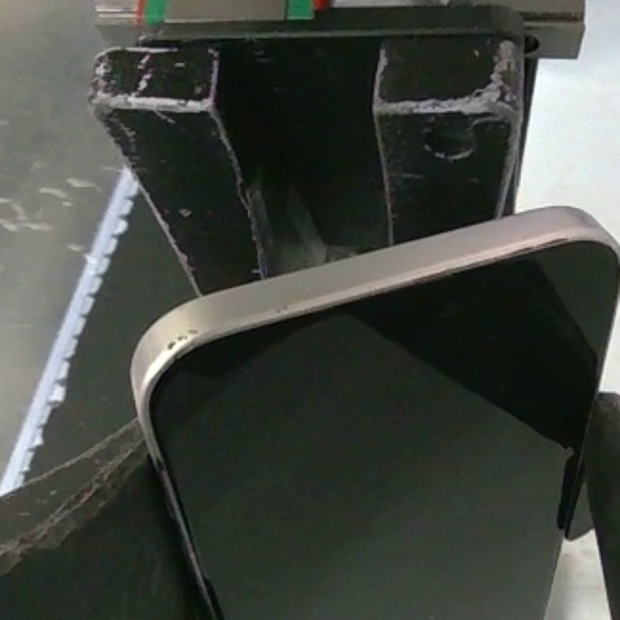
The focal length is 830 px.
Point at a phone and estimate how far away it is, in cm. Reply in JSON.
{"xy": [365, 390], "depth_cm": 11.2}
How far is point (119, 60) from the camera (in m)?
0.125
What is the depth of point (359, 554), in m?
0.134
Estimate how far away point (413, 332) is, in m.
0.108
